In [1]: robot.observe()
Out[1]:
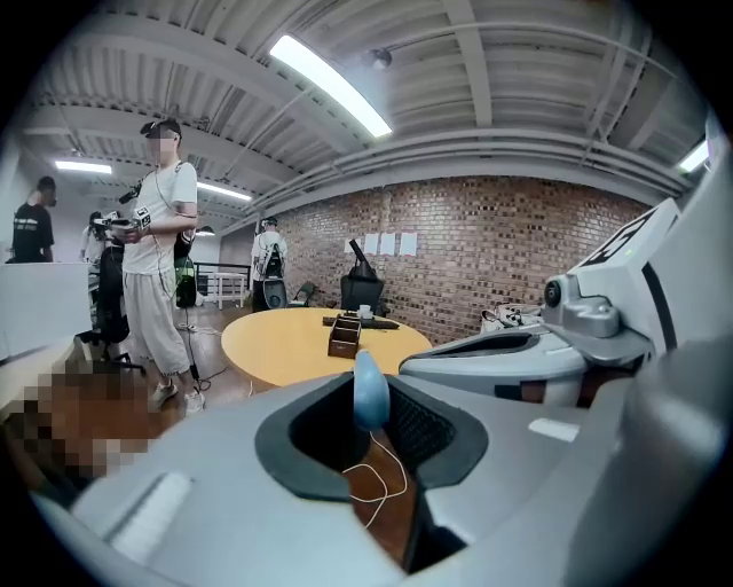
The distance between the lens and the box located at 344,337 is 0.63 m.
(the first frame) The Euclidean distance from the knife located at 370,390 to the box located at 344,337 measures 0.57 m.
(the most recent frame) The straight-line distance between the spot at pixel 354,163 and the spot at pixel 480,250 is 2.05 m.
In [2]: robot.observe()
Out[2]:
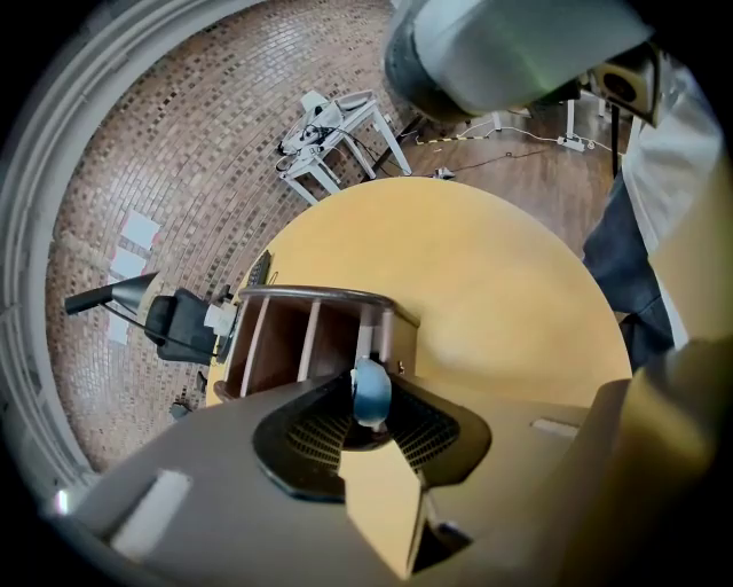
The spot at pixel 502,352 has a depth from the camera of 0.12 m.
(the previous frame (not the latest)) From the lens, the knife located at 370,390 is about 0.08 m away.
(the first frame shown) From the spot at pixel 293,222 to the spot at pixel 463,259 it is 3.39 m.
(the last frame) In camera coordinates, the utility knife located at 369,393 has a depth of 0.08 m.
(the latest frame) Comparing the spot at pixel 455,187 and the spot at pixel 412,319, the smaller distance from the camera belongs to the spot at pixel 412,319.
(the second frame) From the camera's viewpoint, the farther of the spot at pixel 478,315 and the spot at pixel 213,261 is the spot at pixel 213,261.
